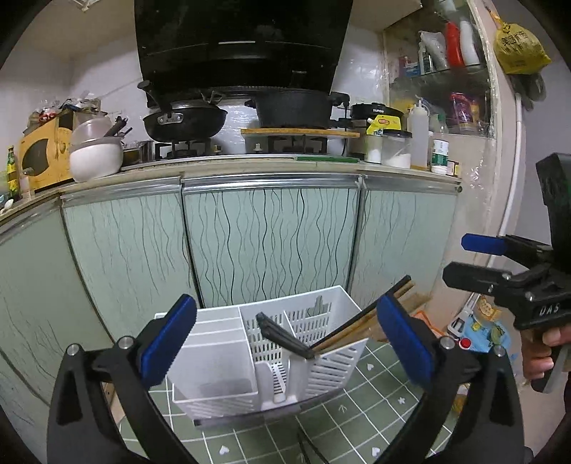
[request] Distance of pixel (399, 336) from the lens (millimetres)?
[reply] It's about 81 millimetres away.
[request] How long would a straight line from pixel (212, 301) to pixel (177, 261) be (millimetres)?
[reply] Somewhere around 160 millimetres.
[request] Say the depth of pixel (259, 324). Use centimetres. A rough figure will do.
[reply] Estimated at 15 centimetres.
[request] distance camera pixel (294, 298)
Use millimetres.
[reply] The camera is 268 millimetres from pixel (294, 298).
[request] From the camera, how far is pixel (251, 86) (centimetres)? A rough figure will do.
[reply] Its depth is about 84 centimetres.
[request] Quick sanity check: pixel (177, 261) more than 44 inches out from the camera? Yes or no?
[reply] no
